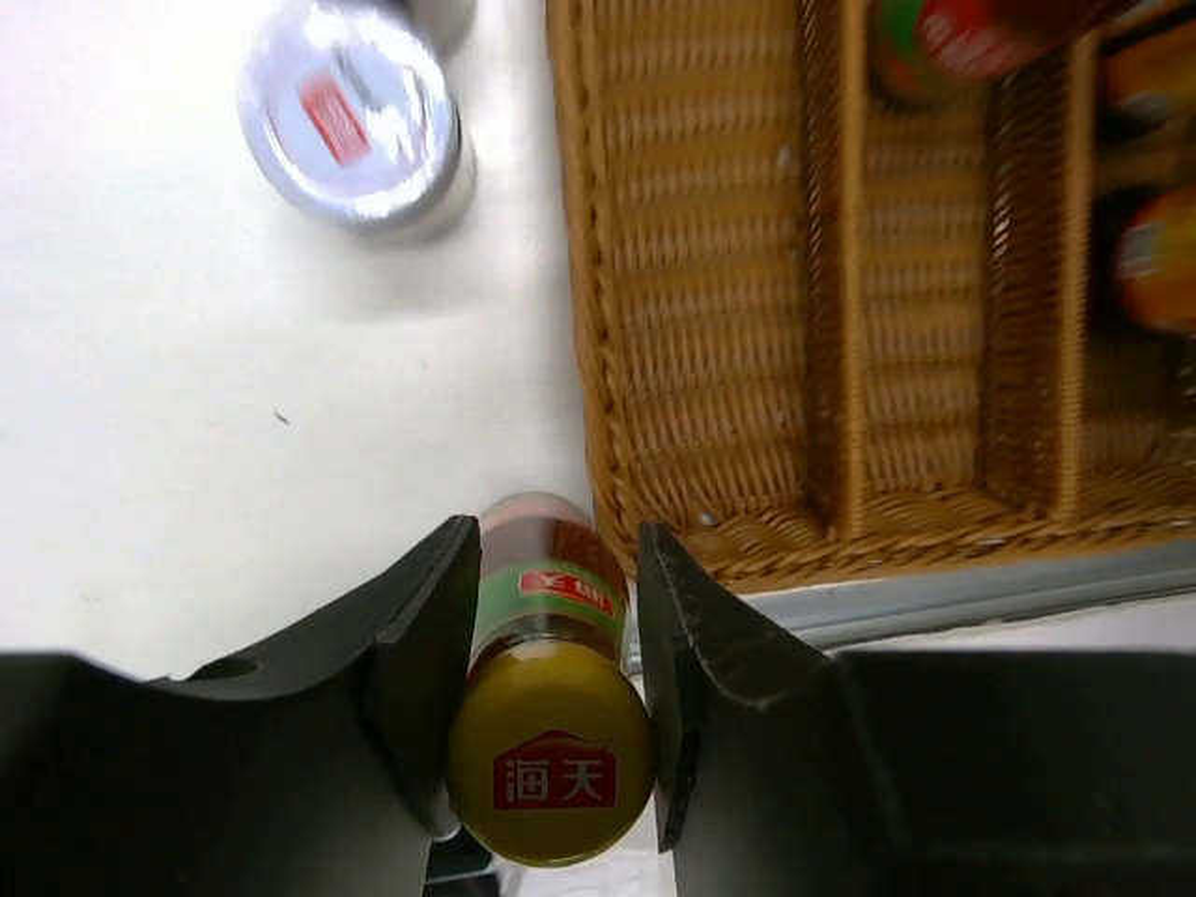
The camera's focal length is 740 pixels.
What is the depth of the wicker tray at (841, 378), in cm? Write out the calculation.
Real size ≈ 19.5 cm
Edges: (574, 303), (1085, 253)
Size in pixels = √((1085 - 574)² + (303 - 253)²) = 513 px
Distance from the camera = focal length × real size / size in pixels = 740 × 19.5 / 513 = 28.1 cm
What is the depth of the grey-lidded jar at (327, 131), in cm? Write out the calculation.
Real size ≈ 6.0 cm
Edges: (254, 156), (449, 91)
Size in pixels = √((449 - 254)² + (156 - 91)²) = 206 px
Distance from the camera = focal length × real size / size in pixels = 740 × 6.0 / 206 = 21.6 cm
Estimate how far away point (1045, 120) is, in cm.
28.1
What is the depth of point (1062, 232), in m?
0.28
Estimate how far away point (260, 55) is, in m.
0.21
